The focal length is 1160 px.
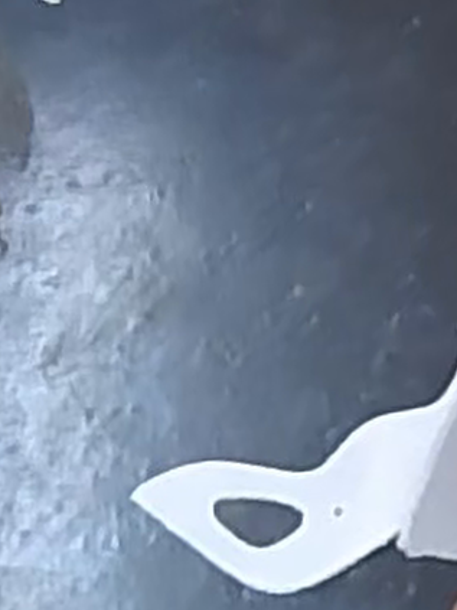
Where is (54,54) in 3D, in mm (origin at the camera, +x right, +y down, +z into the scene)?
(-44, -64, 294)

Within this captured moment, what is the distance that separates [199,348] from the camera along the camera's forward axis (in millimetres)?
271

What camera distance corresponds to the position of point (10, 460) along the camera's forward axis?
10.44 inches

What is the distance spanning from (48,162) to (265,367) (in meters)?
0.074

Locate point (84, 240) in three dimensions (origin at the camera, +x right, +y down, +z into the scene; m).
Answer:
(-0.034, -0.016, 0.279)

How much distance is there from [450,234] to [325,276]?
0.032 m

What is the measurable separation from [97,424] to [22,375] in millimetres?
21

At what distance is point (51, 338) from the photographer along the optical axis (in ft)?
0.894

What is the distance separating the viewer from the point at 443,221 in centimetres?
27.9

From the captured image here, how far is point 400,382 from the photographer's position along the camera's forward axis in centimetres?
26.8

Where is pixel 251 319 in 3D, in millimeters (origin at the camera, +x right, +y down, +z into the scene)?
(5, 3, 273)

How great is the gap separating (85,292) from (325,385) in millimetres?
60

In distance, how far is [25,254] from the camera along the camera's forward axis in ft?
0.916

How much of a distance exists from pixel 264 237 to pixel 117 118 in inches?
1.88

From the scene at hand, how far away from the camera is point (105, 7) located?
297mm

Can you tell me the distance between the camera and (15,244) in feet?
0.919

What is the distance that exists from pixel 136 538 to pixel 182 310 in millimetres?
51

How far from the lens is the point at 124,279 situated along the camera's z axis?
276 mm
